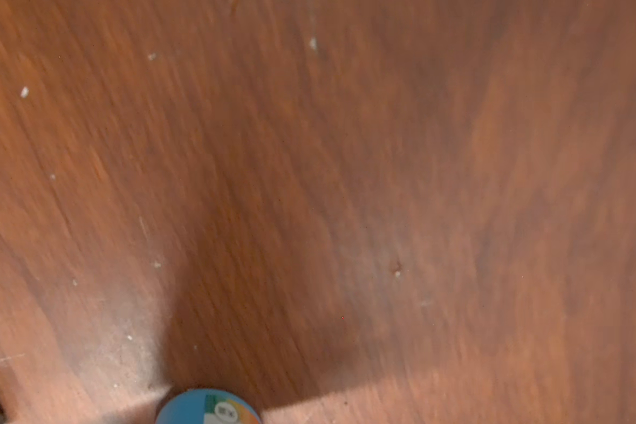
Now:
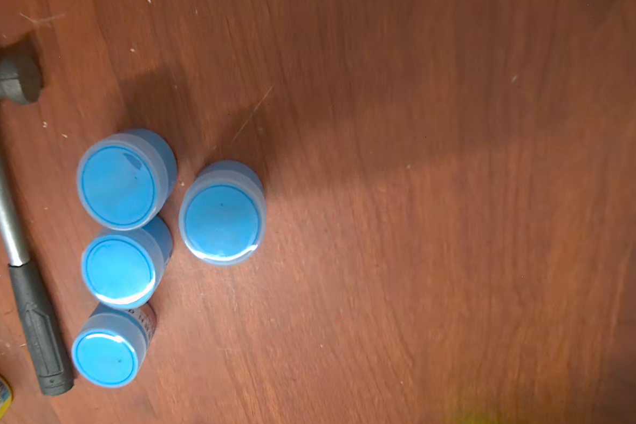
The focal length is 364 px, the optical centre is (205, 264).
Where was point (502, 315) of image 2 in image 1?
out of view
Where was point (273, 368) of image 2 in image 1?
out of view
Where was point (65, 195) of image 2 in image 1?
out of view
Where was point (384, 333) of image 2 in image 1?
out of view
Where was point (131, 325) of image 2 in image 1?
out of view
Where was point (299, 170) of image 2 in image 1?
out of view
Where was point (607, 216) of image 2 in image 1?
out of view
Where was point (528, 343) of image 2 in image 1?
out of view
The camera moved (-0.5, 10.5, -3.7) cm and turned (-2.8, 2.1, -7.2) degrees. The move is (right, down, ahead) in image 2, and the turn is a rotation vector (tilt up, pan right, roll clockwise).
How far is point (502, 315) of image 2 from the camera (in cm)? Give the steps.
Match in image 1: out of view, so can't triangulate
Estimated depth ≈ 17.0 cm
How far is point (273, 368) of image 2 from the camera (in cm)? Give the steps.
Match in image 1: out of view, so can't triangulate
Estimated depth ≈ 19.9 cm
